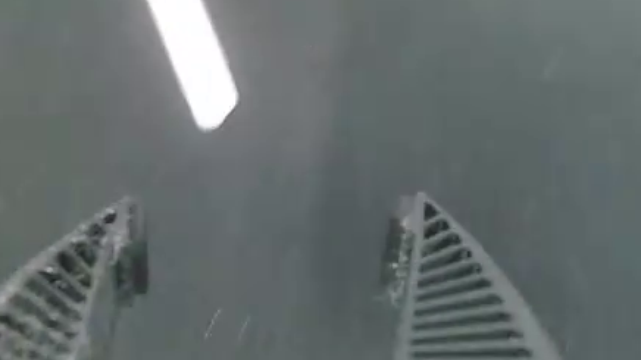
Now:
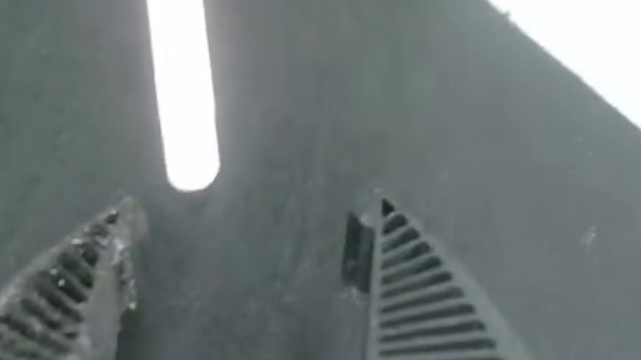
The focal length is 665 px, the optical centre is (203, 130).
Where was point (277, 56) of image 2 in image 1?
[264, 15]
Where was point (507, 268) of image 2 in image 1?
[480, 101]
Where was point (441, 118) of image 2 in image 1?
[399, 15]
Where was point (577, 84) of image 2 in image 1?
out of view
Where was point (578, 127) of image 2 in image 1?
out of view
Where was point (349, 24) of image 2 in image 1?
out of view
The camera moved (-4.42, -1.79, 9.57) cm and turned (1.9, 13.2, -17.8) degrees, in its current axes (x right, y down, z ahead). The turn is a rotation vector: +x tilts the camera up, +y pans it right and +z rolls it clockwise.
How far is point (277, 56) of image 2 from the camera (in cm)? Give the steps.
Match in image 1: (264, 15)
Lens distortion: small
With the camera's turn undone = (264, 15) rotated by (-1.9, -13.2, 17.8) degrees = (141, 38)
Shift in x = 141 - 277 = -136 px
Pixels from centre = 141 - 203 = -62 px
Depth = (focal length * move right - pixels from centre * move ahead) / shift = (665 * (-4.42) - (-62) * 9.57) / (-136) = (-2939.3 - (-593.34)) / (-136) = -2345.96 / (-136) = 17.2 cm
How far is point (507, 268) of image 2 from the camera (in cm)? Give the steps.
Match in image 1: (480, 101)
Lens distortion: small
With the camera's turn undone = (480, 101) rotated by (-1.9, -13.2, 17.8) degrees = (308, 182)
Shift in x = 308 - 507 = -199 px
Pixels from centre = 308 - 203 = 105 px
Depth = (focal length * move right - pixels from centre * move ahead) / shift = (665 * (-4.42) - 105 * 9.57) / (-199) = (-2939.3 - 1004.85) / (-199) = -3944.15 / (-199) = 19.8 cm
